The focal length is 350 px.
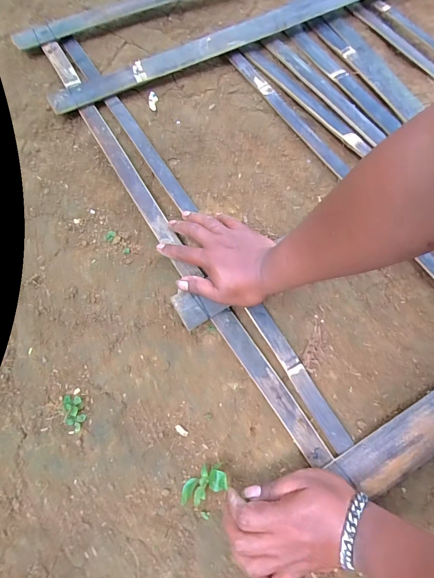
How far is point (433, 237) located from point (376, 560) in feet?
0.876

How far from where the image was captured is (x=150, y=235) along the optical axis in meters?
0.509

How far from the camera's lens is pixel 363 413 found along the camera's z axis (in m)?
0.433

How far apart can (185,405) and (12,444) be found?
0.646 feet

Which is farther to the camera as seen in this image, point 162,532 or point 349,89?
point 349,89

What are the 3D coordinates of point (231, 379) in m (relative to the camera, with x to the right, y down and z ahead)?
(0.019, 0.115, 0.438)

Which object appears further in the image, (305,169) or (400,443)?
(305,169)

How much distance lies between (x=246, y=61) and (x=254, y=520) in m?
0.694

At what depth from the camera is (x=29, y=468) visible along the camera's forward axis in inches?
15.06

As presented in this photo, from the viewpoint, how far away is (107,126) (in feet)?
1.816

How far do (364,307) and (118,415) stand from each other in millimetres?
356

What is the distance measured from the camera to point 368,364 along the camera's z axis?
0.458 meters

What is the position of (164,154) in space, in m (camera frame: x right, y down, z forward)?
(-0.085, -0.218, 0.559)

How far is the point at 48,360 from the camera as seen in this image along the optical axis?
1.398 feet

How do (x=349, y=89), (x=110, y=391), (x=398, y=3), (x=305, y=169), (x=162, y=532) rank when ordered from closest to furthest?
(x=162, y=532)
(x=110, y=391)
(x=305, y=169)
(x=349, y=89)
(x=398, y=3)

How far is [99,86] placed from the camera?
56.9cm

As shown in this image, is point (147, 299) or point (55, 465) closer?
point (55, 465)

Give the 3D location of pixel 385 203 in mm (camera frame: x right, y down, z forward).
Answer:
(125, -64, 257)

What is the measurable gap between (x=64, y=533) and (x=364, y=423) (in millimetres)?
360

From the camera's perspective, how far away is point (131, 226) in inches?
20.24

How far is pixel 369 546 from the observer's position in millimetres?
299

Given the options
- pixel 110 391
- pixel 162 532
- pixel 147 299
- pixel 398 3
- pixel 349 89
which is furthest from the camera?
pixel 398 3

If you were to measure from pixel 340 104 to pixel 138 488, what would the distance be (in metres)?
0.676
